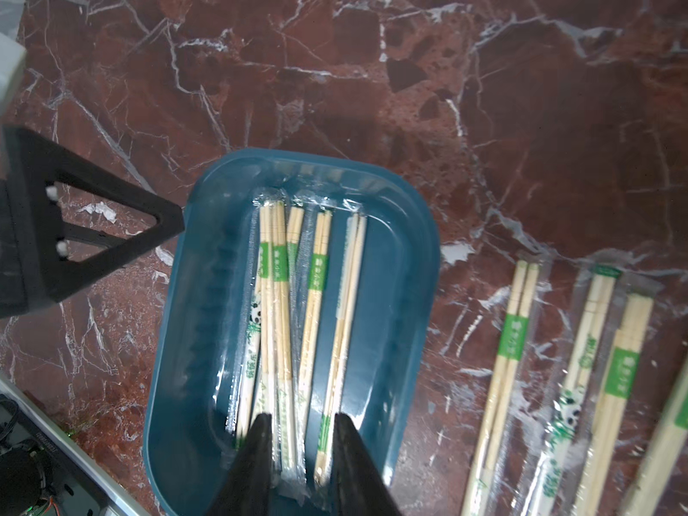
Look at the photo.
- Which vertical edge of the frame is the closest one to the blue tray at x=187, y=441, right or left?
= left
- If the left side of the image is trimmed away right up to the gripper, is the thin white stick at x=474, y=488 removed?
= no
